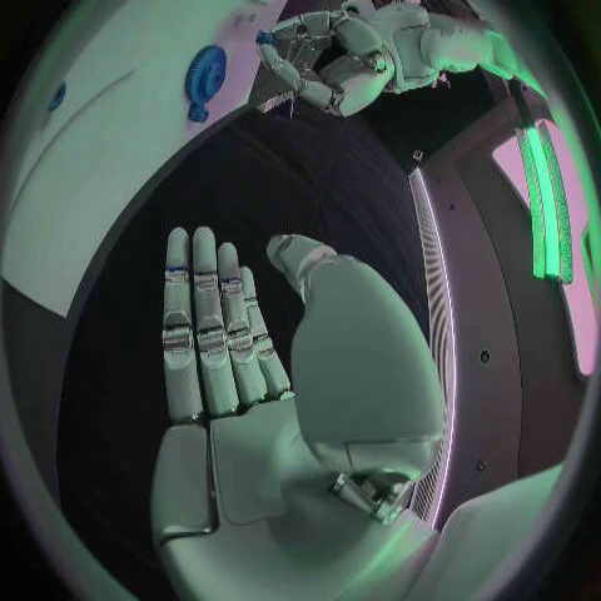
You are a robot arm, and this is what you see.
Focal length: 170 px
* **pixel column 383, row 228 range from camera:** 114.7 centimetres
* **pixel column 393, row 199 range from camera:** 142.9 centimetres
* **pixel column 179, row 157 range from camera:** 16.5 centimetres
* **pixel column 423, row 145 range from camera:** 164.5 centimetres
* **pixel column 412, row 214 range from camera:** 170.7 centimetres
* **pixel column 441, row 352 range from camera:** 114.1 centimetres
